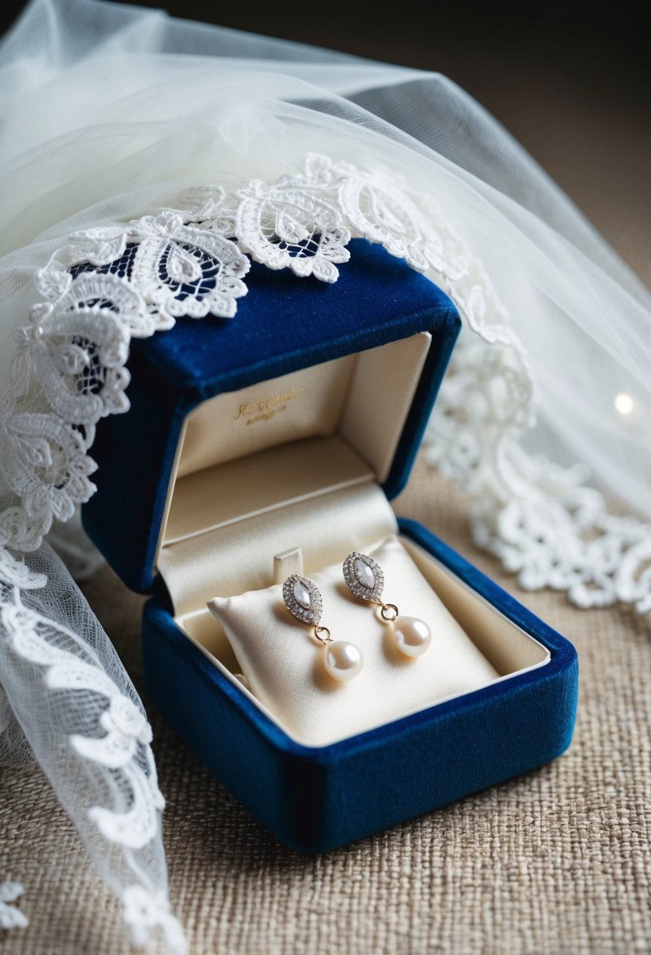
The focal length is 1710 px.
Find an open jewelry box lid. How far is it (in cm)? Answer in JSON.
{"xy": [254, 359], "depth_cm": 27.2}
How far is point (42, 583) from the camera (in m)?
0.28
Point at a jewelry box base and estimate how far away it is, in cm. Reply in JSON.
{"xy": [380, 754], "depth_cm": 26.6}
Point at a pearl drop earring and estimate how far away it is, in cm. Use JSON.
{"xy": [311, 614], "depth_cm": 28.7}
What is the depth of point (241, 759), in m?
0.28
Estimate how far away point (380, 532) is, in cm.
31.7
